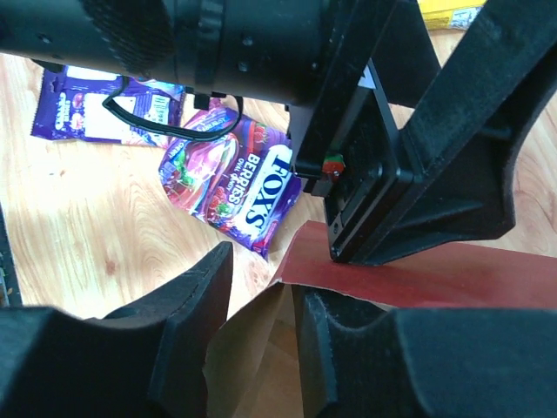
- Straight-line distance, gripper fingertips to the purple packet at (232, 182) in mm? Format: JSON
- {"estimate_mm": 203}
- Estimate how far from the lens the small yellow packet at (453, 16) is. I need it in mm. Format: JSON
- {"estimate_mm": 341}
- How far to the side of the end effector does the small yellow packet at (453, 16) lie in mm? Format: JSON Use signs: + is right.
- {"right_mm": 187}
